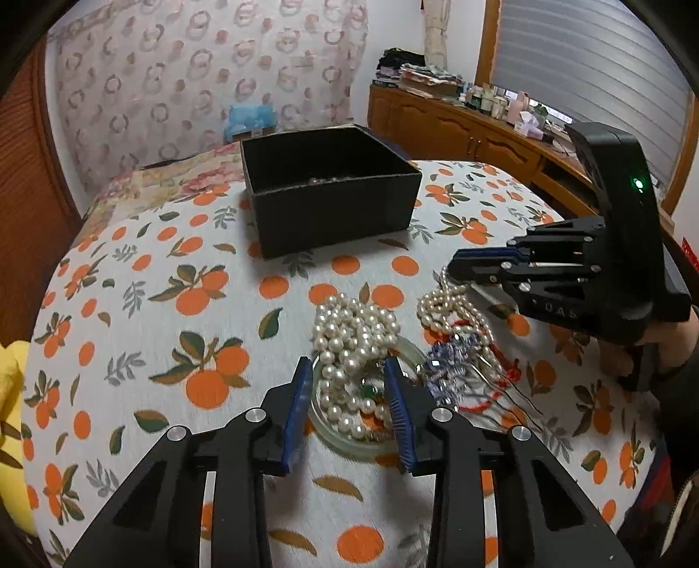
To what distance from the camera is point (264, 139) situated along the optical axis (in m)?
0.23

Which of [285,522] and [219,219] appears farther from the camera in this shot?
[219,219]

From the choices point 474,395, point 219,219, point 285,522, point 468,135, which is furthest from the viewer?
point 468,135

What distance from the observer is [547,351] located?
0.526 ft

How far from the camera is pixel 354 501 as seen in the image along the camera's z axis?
101mm

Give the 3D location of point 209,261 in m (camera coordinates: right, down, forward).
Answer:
(-0.111, -0.029, 0.191)

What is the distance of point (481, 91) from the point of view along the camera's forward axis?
124.2cm

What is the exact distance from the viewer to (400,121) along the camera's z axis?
64.39 inches

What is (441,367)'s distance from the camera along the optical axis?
13.0 cm

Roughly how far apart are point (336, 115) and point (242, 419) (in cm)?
224.6

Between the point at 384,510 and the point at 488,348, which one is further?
the point at 488,348

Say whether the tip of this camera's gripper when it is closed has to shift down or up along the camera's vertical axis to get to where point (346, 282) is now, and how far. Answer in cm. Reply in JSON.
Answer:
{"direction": "up", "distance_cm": 4.5}

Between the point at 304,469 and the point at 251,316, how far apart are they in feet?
0.32

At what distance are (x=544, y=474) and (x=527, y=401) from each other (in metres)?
0.11

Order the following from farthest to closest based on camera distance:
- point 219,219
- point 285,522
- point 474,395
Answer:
point 219,219 → point 474,395 → point 285,522

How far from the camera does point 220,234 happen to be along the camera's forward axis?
21.1cm

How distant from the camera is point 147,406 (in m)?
0.12

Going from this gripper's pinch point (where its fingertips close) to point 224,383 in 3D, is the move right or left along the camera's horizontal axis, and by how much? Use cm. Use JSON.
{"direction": "left", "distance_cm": 6.9}

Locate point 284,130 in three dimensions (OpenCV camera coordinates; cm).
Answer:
(-49.4, -126.4, 171.4)

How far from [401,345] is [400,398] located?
70mm

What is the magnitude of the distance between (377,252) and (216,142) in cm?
200.4

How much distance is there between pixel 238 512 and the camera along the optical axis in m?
0.04

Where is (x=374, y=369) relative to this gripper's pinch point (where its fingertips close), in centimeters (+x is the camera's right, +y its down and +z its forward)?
(1.4, 0.4, 1.0)

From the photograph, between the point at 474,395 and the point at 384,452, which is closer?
the point at 384,452

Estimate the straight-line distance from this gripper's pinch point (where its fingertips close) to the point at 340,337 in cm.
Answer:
1.8

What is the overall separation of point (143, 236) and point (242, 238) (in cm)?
11.8

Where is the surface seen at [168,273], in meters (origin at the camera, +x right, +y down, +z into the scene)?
(-0.145, -0.019, 0.180)
